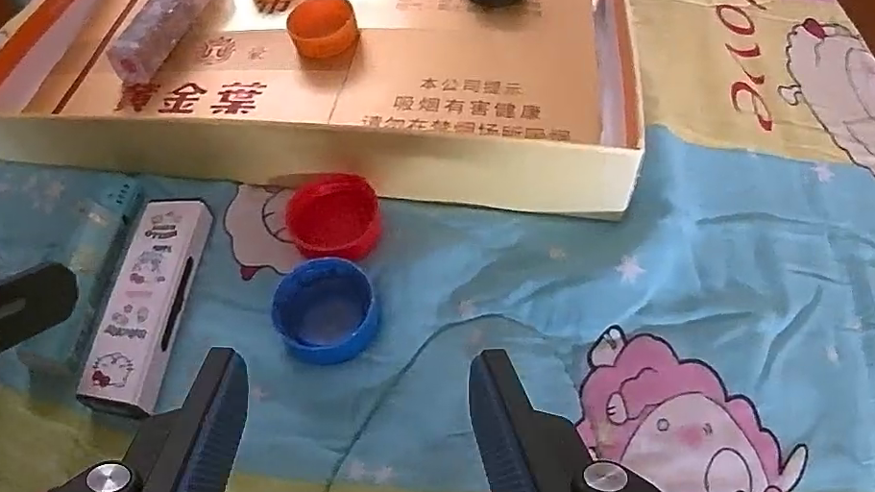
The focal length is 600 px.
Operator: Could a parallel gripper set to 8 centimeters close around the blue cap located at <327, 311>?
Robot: Yes.
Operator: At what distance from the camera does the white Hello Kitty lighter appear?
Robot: Around 17.7 centimeters.
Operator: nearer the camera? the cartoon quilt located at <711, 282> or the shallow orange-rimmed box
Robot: The cartoon quilt.
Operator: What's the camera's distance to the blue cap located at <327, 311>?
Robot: Around 17.5 centimeters.
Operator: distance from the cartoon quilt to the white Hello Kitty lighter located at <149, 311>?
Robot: Around 17.7 centimeters.
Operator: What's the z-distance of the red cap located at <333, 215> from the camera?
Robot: Around 19.5 centimeters.
